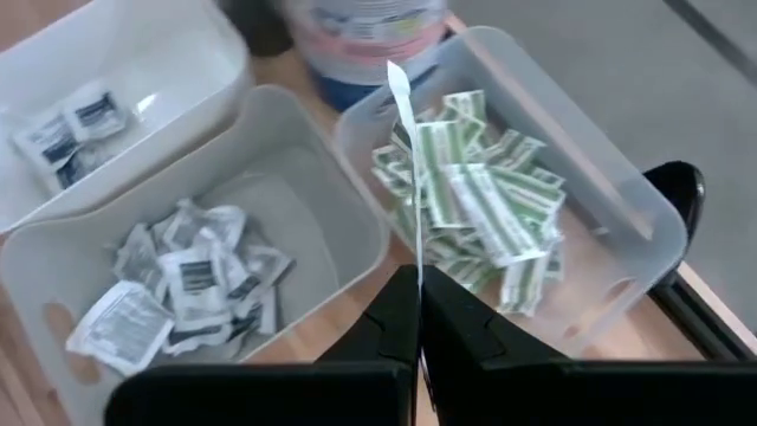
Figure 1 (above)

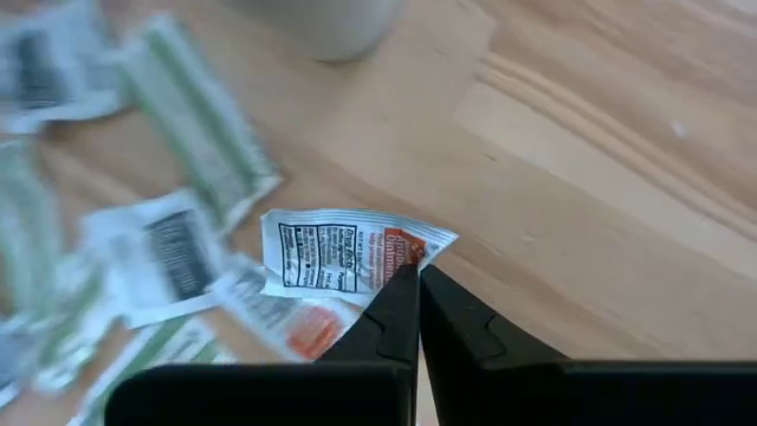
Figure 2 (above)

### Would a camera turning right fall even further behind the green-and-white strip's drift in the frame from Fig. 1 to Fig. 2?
yes

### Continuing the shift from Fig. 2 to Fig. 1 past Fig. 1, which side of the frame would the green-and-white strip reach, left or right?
right

